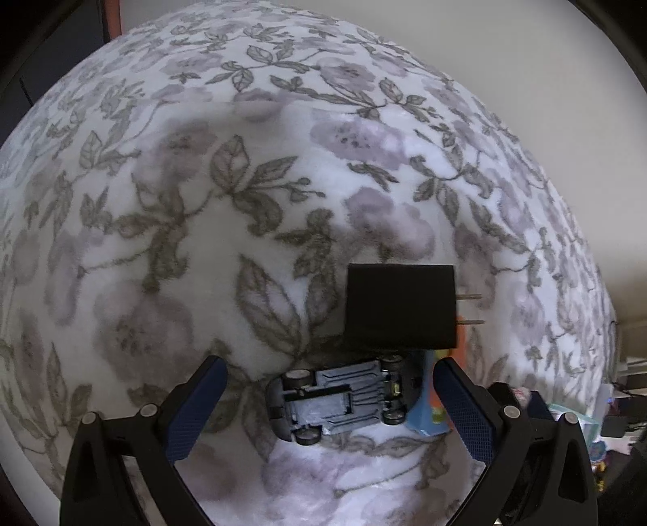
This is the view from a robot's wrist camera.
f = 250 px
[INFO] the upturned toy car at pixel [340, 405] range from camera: 10 cm.
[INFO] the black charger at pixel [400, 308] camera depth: 10 cm.
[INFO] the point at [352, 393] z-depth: 10 cm.
